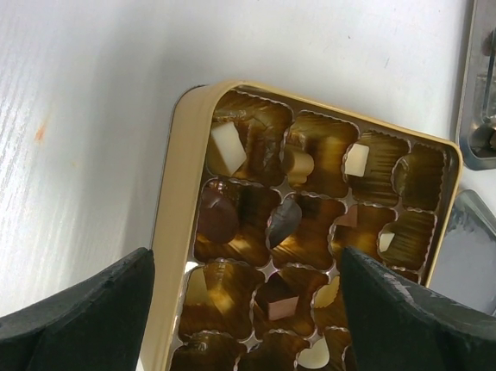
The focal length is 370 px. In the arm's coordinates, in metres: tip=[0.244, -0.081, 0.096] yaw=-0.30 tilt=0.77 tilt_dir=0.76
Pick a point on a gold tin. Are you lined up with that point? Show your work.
Gold tin: at (221, 353)
Going straight down, the gripper lands at: (197, 219)
Error right in the image ≈ 0.008 m
Error up in the image ≈ -0.080 m
Image right, in the arm's axes = (cos(yaw), sin(yaw)) = (cos(-0.30), sin(-0.30)) = (0.955, -0.296)
Image up, in the arm's axes = (-sin(yaw), cos(yaw)) = (0.296, 0.955)
Move = error right × image right + error up × image up = 0.008 × (0.955, -0.296) + (-0.080) × (0.296, 0.955) = (-0.016, -0.079) m
Goal = tip + move = (0.244, -0.081) + (-0.016, -0.079) = (0.228, -0.160) m
Distance to move = √((-0.016)² + (-0.079)²) = 0.081 m
Lined up (within 0.02 m)? 0.081 ≥ 0.02, so no
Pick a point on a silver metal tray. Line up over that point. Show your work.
Silver metal tray: at (482, 273)
Going straight down, the gripper lands at: (197, 219)
Error right in the image ≈ 0.307 m
Error up in the image ≈ -0.101 m
Image right, in the arm's axes = (cos(yaw), sin(yaw)) = (cos(-0.30), sin(-0.30)) = (0.955, -0.296)
Image up, in the arm's axes = (-sin(yaw), cos(yaw)) = (0.296, 0.955)
Move = error right × image right + error up × image up = 0.307 × (0.955, -0.296) + (-0.101) × (0.296, 0.955) = (0.263, -0.187) m
Goal = tip + move = (0.244, -0.081) + (0.263, -0.187) = (0.507, -0.268) m
Distance to move = √(0.263² + (-0.187)²) = 0.323 m
Lined up before moving (within 0.02 m)? 0.323 ≥ 0.02, so no
